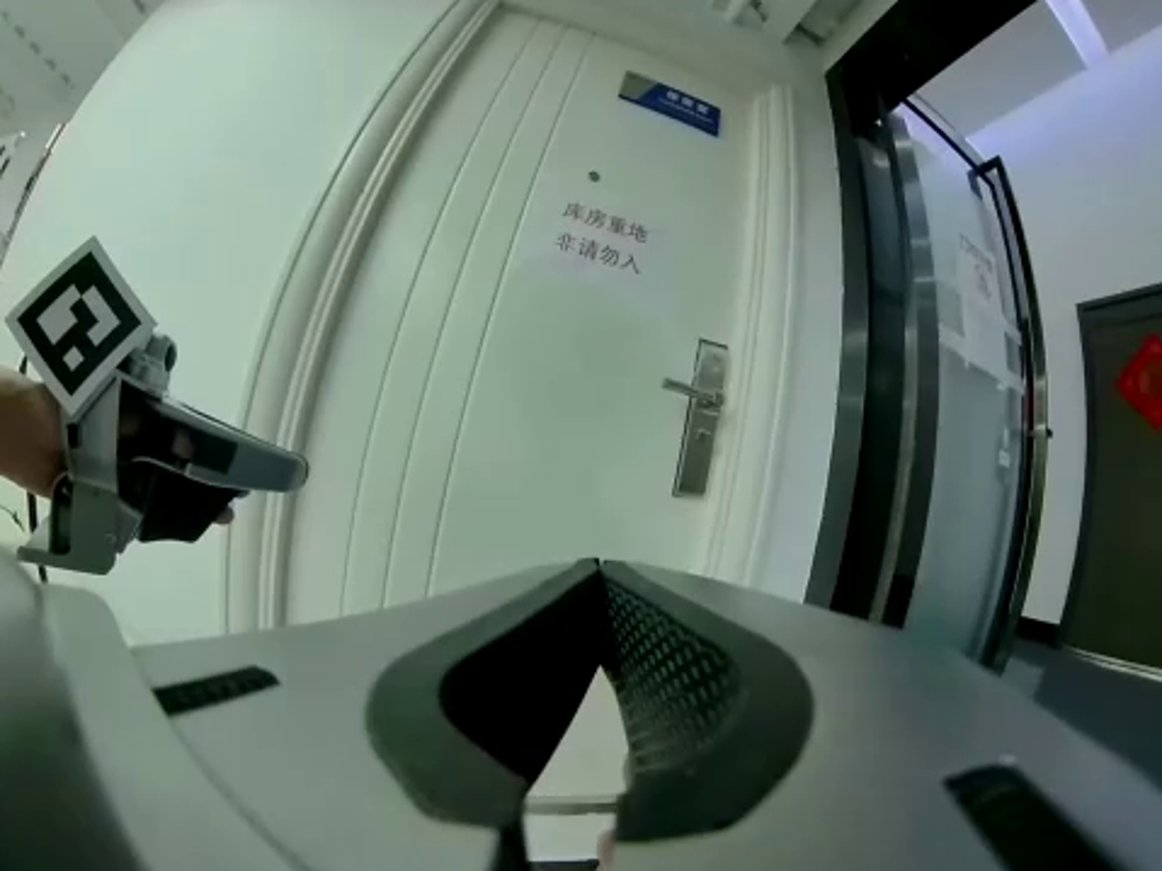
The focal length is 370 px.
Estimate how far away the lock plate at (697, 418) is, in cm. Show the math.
True size ≈ 33.3 cm
Opposite edges: (686, 494), (699, 339)
Apparent size = √((699 - 686)² + (494 - 339)²) = 156 px
Depth = focal length × true size / apparent size = 370 × 33.3 / 156 = 79.0 cm
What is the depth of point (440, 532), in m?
0.63
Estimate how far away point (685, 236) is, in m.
0.80
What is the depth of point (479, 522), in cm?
64.8
